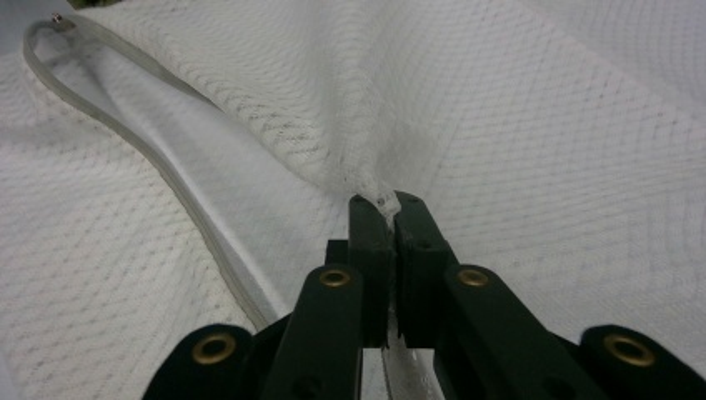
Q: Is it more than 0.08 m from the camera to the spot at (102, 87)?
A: yep
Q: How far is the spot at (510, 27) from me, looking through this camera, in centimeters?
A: 20.9 cm
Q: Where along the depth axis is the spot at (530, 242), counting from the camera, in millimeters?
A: 153 mm
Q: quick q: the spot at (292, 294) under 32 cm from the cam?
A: yep
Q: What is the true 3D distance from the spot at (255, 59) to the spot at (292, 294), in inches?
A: 5.2 in
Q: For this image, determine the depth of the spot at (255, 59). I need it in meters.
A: 0.201 m
